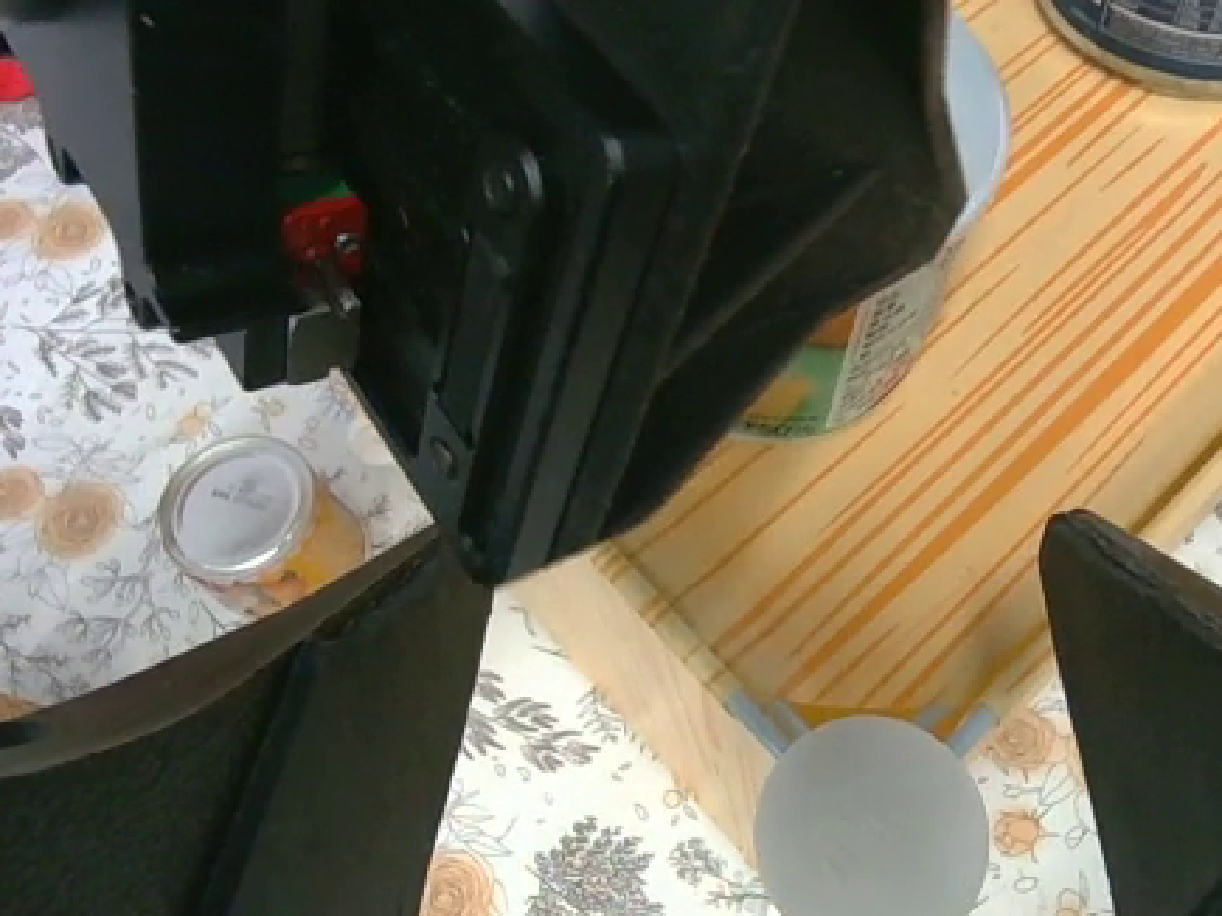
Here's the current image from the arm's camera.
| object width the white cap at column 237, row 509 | 64 millimeters |
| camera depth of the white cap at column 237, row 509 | 454 millimeters |
